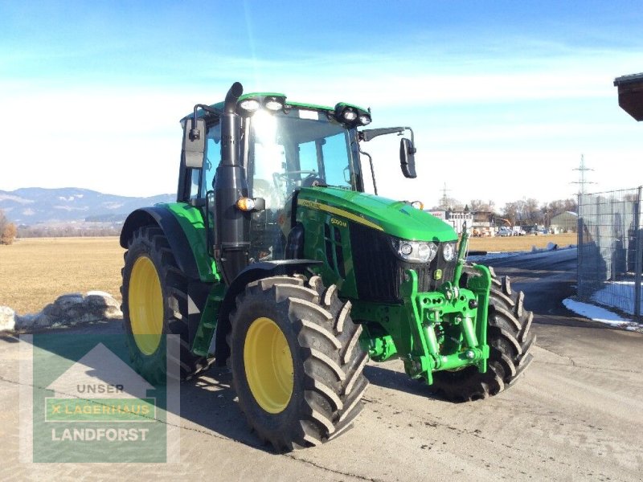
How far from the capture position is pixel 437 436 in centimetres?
441

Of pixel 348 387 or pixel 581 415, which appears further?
pixel 581 415

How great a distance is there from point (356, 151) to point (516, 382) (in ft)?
9.08

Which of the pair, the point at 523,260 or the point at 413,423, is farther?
the point at 523,260

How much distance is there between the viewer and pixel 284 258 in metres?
5.15

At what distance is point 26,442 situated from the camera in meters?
4.45

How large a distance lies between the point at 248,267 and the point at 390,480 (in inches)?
75.6

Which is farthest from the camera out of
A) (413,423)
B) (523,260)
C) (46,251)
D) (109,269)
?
(46,251)

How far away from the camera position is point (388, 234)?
175 inches

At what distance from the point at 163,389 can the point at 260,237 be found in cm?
184

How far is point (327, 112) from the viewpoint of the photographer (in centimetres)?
580

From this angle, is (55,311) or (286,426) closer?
(286,426)

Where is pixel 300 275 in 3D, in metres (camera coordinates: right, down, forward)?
(-0.17, 0.27, 4.54)

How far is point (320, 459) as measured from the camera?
3.96 meters

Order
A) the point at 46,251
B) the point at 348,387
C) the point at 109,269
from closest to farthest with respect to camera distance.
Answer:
the point at 348,387 → the point at 109,269 → the point at 46,251

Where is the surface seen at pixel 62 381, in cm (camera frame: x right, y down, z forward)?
(-273, 148, 612)

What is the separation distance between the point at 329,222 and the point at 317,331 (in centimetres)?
119

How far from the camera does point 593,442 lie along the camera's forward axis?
4289mm

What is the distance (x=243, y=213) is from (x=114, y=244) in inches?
3102

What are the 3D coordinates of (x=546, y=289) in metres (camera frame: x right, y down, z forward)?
(5.12, 1.11, 13.27)

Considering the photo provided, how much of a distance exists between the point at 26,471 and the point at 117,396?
5.41 feet

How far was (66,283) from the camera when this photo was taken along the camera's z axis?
2017cm

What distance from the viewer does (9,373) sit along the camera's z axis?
255 inches
